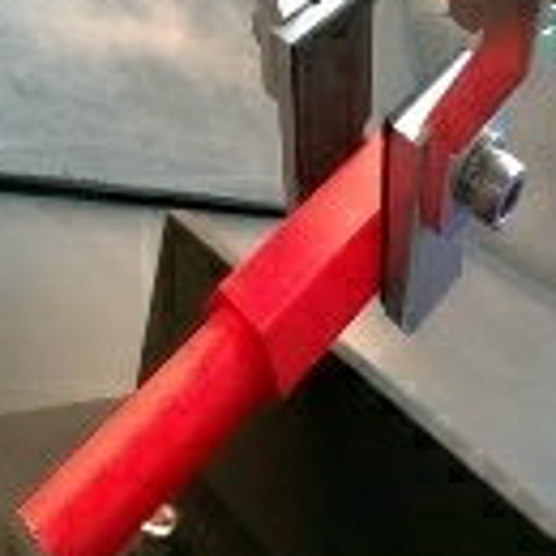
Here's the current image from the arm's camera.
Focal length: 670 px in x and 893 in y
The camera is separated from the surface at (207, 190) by 388 mm.
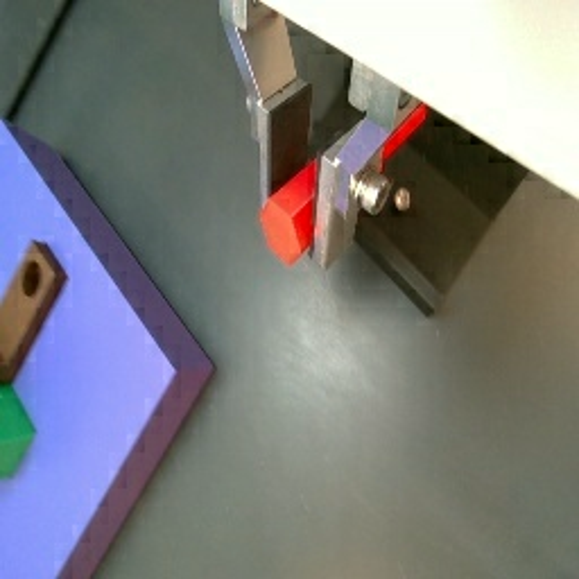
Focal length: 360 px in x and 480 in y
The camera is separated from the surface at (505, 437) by 206 mm.
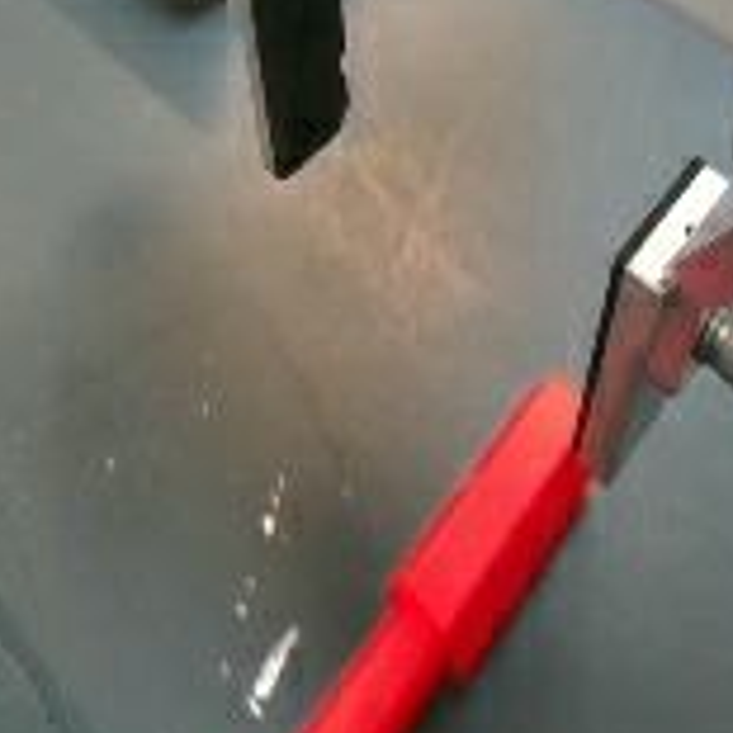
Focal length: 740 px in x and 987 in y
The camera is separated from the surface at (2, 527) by 184 mm.
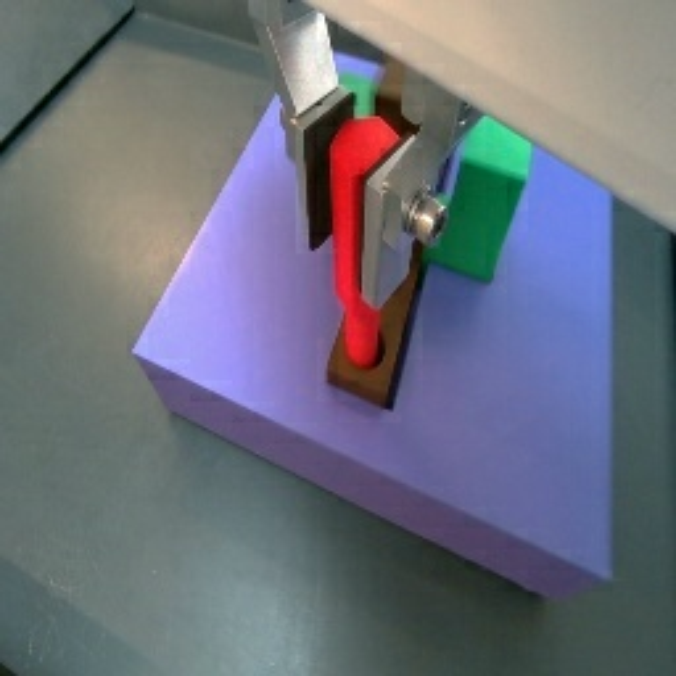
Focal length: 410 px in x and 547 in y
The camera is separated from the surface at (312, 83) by 134 mm.
